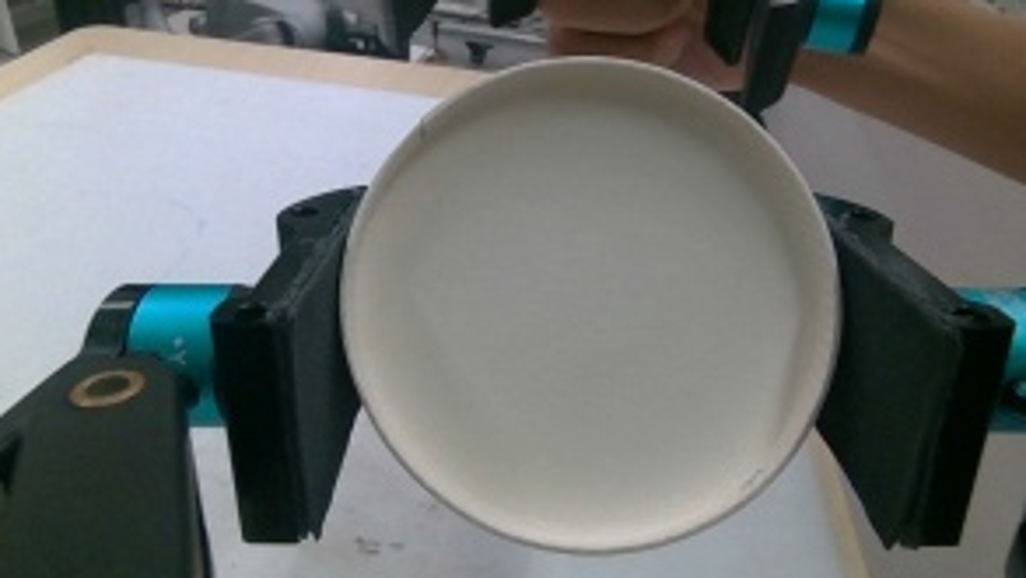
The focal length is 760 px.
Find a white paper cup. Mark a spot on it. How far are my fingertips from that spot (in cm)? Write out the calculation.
Where the fingertips would meet: pixel (572, 288), depth ≈ 11.4 cm
White paper cup: pixel (593, 271), depth ≈ 8.4 cm
Forward = object depth − fingertip depth = 8.4 − 11.4 = -3.0 cm
Right of the fingertips ≈ 0.0 cm
Down from the fingertips ≈ -0.4 cm
Straight-line distance = √(forward² + right² + down²) = √((-3.0)² + 0.0² + (-0.4)²) = 3.0 cm
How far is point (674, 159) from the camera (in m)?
0.09
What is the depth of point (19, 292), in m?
0.35
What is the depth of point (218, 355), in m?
0.07
